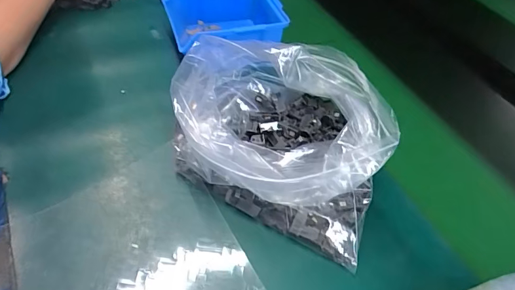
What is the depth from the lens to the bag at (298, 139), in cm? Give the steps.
Opposite edges: (171, 80), (371, 189)
Real span across the view ≈ 21.2 cm
Span in the image = √((371 − 171)² + (189 − 80)²) = 228 px
Focal length ≈ 380 px
Distance = focal length × real span / span in the image = 380 × 21.2 / 228 = 35.3 cm
